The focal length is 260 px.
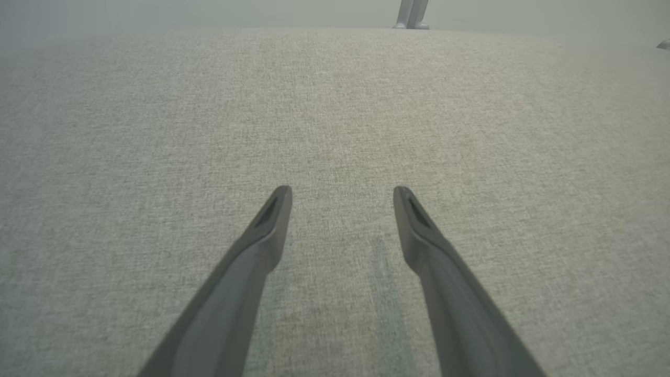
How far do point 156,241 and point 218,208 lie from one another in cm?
3.1

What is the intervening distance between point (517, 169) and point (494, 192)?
0.029m

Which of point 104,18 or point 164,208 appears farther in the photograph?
point 104,18

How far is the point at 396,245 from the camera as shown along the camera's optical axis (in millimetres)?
127

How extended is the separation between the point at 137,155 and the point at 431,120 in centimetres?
18.9

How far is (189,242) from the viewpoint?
0.395ft

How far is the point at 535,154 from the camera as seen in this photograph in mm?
168

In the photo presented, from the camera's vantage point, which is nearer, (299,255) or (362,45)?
(299,255)

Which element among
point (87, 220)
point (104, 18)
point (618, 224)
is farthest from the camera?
point (104, 18)

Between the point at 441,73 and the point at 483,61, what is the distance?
0.054 m

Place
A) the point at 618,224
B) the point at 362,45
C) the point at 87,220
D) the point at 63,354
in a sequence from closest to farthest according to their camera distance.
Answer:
the point at 63,354
the point at 87,220
the point at 618,224
the point at 362,45

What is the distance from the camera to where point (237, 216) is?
12.9 centimetres

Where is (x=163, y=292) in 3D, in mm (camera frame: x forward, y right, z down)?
(108, -74, 48)

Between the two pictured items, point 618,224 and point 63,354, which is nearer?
point 63,354

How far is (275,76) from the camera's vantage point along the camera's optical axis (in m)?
0.201

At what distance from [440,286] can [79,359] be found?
137 mm

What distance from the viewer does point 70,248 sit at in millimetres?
115

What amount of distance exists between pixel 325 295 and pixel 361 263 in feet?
0.071

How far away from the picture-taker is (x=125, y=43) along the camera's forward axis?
21.8 cm

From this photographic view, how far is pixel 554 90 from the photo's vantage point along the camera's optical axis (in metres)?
0.214

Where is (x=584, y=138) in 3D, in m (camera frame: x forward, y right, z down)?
(0.182, 0.184, -0.032)

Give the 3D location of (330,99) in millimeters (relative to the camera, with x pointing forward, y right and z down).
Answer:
(187, -3, -60)

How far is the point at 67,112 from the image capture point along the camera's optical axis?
0.545 ft
